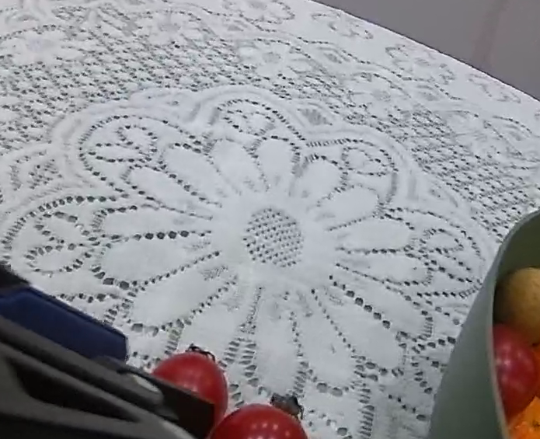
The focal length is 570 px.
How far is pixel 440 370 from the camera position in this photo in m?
0.236

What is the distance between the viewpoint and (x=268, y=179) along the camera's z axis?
11.48 inches

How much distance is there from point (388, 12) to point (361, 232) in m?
1.483

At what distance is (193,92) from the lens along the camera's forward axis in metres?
0.339

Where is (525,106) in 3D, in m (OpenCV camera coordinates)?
(0.226, -0.109, 0.481)

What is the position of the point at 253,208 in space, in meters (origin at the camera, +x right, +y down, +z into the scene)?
(-0.008, -0.005, 0.274)

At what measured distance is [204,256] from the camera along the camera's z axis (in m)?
0.245

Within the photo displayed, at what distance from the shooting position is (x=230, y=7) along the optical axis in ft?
1.462

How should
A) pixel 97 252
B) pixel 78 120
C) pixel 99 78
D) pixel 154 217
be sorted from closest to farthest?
pixel 97 252 → pixel 154 217 → pixel 78 120 → pixel 99 78

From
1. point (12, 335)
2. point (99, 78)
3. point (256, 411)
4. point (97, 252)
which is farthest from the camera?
point (99, 78)

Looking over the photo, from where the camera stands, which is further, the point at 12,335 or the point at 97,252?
the point at 97,252

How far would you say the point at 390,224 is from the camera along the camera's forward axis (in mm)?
298

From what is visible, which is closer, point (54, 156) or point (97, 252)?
point (97, 252)

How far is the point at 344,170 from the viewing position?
1.054 ft

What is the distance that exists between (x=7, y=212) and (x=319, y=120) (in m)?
0.189

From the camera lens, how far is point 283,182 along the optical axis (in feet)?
0.964

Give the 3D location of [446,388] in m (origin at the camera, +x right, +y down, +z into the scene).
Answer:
(0.054, 0.050, 0.167)

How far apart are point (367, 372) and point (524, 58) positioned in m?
1.620

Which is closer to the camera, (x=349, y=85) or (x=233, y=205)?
(x=233, y=205)

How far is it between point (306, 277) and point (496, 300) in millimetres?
87

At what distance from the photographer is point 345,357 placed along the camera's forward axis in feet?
0.749

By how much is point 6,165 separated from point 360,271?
0.173 metres

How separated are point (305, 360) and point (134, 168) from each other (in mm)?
125
